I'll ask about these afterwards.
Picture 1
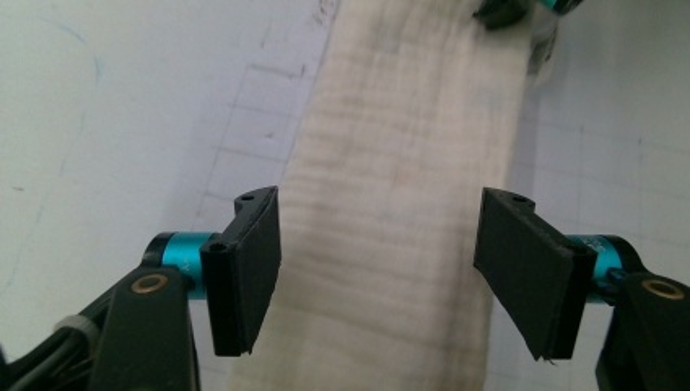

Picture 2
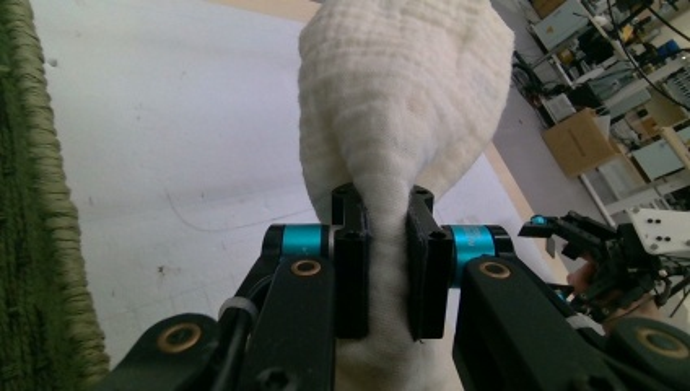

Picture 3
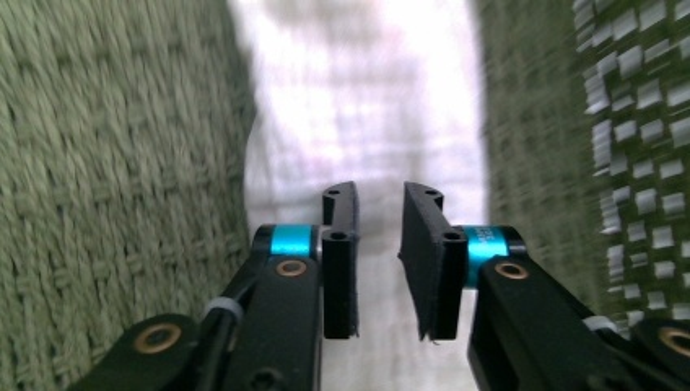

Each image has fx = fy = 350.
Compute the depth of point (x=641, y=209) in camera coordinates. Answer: The distance between the camera and point (x=641, y=209) comes out to 13 cm.
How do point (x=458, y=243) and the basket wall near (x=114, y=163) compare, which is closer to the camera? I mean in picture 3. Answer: Comparing point (x=458, y=243) with the basket wall near (x=114, y=163), the nearer to the camera is point (x=458, y=243).
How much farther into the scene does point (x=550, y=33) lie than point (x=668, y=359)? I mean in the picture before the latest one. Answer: With point (x=668, y=359) set to zero depth, point (x=550, y=33) sits at 361 cm.
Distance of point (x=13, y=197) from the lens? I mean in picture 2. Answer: Looking through the camera, point (x=13, y=197) is about 18 cm away.
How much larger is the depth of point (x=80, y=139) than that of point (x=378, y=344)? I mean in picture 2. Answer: Along the optical axis, point (x=80, y=139) is offset behind point (x=378, y=344) by 13 cm.
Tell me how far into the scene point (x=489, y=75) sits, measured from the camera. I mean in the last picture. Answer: Point (x=489, y=75) sits 14 cm from the camera.
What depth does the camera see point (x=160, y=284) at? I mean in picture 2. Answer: The picture puts point (x=160, y=284) at a depth of 21 cm.
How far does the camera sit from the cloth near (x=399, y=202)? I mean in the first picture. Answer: The z-distance from the camera to the cloth near (x=399, y=202) is 11 cm.
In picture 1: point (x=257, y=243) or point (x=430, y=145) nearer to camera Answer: Of point (x=257, y=243) and point (x=430, y=145), the shallower in depth is point (x=257, y=243).
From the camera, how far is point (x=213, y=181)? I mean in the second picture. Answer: The distance between the lens and point (x=213, y=181) is 26 cm.
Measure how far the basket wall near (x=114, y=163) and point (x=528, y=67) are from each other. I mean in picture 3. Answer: The real-world distance between the basket wall near (x=114, y=163) and point (x=528, y=67) is approximately 15 cm.
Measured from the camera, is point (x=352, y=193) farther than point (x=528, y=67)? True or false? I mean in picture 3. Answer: False.
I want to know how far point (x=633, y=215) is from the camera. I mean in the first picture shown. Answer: The distance between the camera and point (x=633, y=215) comes out to 14 cm.
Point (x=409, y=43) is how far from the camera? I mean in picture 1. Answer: Point (x=409, y=43) is at a depth of 13 cm.
